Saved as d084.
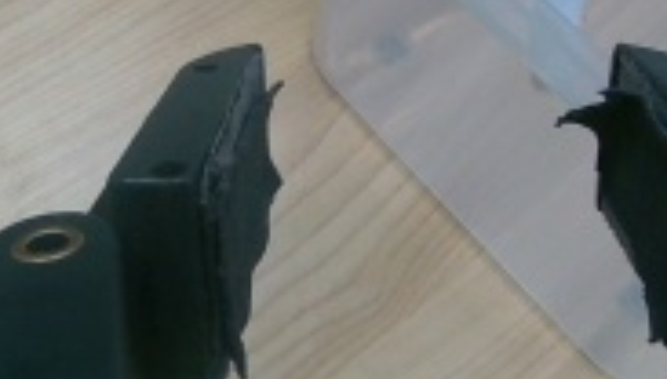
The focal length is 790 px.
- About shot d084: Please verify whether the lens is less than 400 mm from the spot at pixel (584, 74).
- yep
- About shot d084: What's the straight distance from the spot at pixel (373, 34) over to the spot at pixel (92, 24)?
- about 101 mm
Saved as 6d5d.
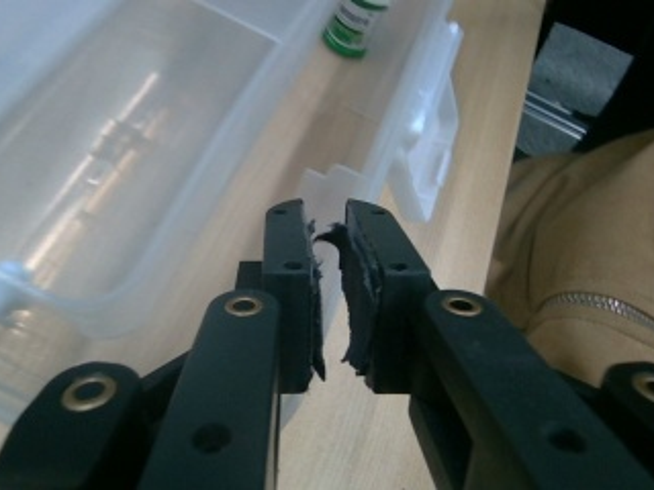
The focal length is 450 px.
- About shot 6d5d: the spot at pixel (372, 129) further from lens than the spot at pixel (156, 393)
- yep
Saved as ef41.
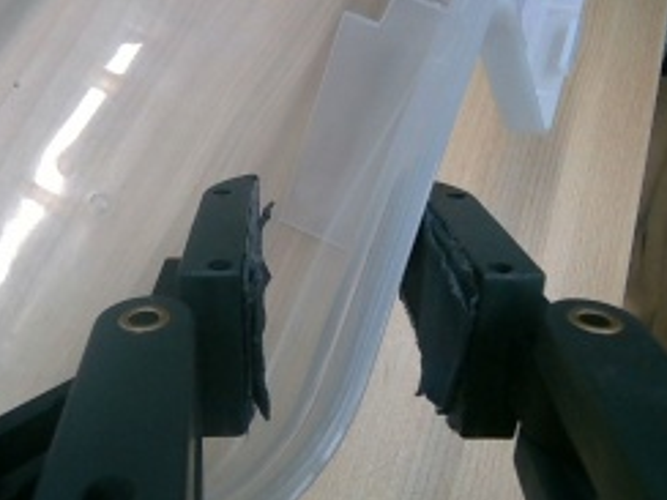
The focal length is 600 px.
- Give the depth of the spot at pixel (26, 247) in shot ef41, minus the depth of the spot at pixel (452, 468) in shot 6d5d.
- 101 mm
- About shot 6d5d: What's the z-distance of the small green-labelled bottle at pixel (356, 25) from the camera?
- about 275 mm
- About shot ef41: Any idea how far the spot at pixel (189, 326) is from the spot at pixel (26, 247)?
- about 122 mm
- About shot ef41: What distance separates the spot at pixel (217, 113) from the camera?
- about 201 mm
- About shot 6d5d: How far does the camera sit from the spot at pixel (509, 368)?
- about 63 mm
